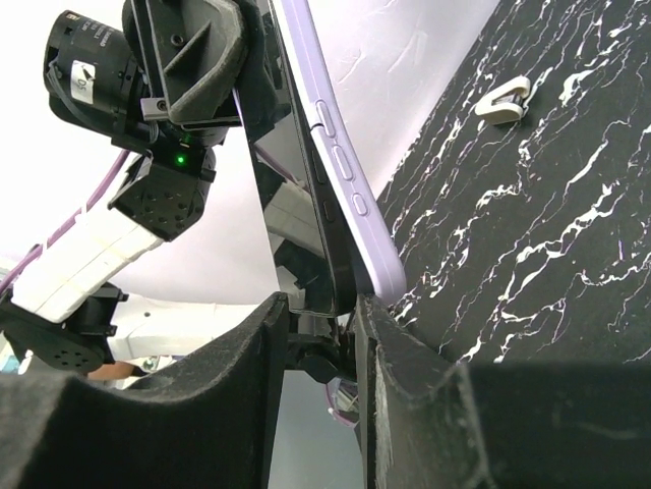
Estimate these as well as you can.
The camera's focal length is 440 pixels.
camera-to-spot at (396, 50) distance: 69 cm
distance camera to the spot at (572, 294): 37 cm
nearer to lens (the spot at (26, 102) / the spot at (285, 425)): the spot at (26, 102)
the spot at (420, 38) distance to camera: 69 cm
the spot at (285, 425) → the spot at (572, 294) length: 55 cm
the spot at (435, 325) z distance from camera: 52 cm
